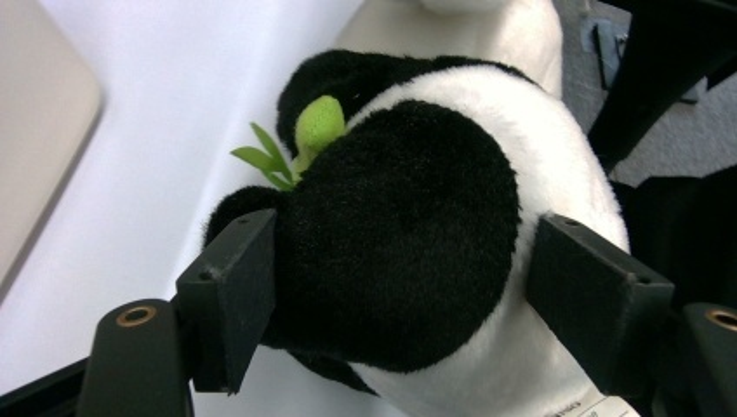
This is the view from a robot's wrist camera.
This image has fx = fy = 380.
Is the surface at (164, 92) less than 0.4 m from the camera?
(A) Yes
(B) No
(A)
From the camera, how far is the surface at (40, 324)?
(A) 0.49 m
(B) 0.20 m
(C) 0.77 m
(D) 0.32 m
(B)
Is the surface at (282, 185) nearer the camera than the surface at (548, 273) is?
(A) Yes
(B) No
(B)
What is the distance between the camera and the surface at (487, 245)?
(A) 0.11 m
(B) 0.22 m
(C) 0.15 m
(A)
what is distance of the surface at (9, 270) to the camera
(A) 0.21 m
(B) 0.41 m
(A)
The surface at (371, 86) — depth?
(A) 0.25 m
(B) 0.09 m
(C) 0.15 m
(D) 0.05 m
(C)
